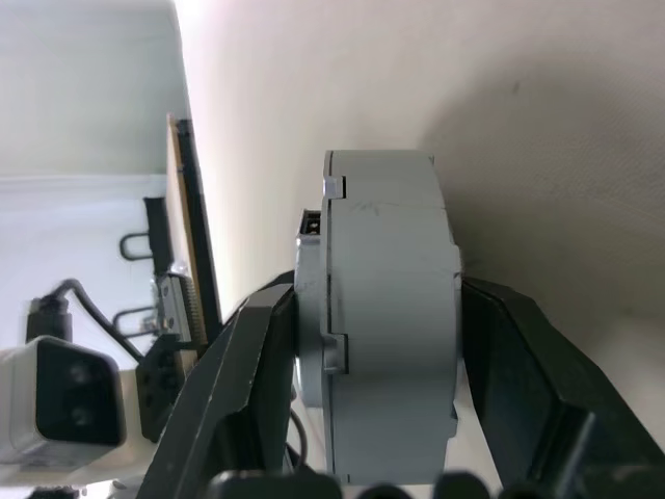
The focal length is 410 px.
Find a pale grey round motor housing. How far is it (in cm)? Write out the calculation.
Location: (379, 265)
Edges: (299, 317), (459, 317)
Size in pixels = 459 - 299 = 160 px
Physical size ≈ 3.2 cm
Distance = focal length × physical size / size in pixels = 410 × 3.2 / 160 = 8.2 cm
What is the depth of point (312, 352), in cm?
8.6
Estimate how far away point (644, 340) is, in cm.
7.6
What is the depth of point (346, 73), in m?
0.170
